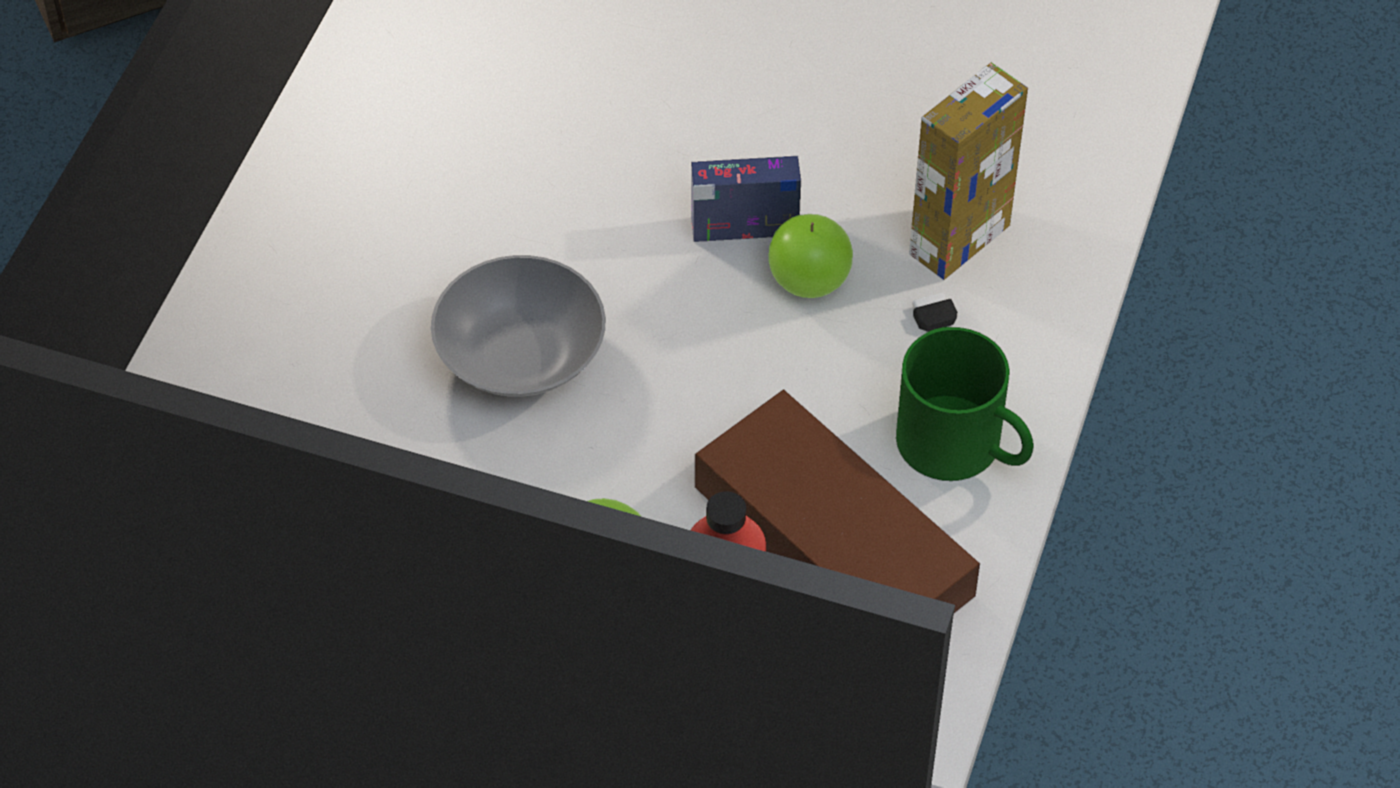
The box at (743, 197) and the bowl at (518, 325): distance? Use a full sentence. The box at (743, 197) and the bowl at (518, 325) are 0.22 meters apart.
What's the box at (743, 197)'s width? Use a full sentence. For the box at (743, 197), the width is 0.09 meters.
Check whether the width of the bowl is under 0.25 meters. Yes.
